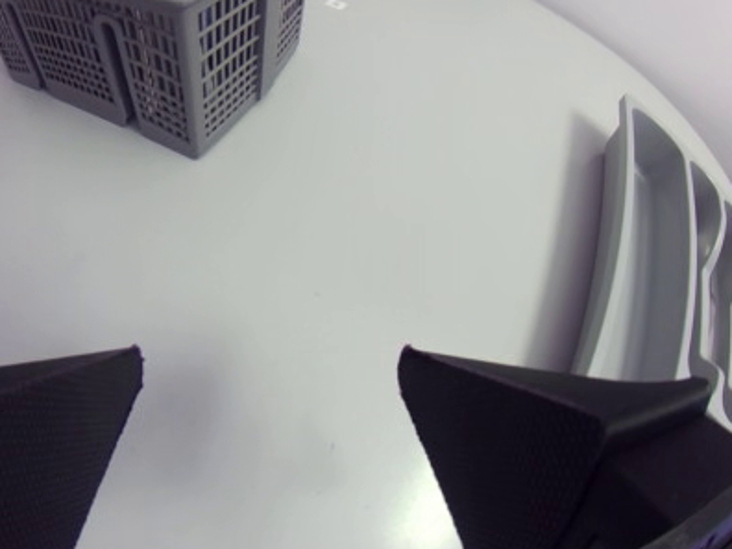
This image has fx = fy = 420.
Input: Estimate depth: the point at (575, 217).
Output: ~30.5 centimeters
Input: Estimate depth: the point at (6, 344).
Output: ~16.6 centimeters
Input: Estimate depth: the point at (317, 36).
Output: ~31.7 centimeters
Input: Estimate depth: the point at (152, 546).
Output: ~15.4 centimeters
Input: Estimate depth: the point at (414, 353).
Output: ~10.3 centimeters
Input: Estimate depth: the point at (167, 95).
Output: ~19.7 centimeters
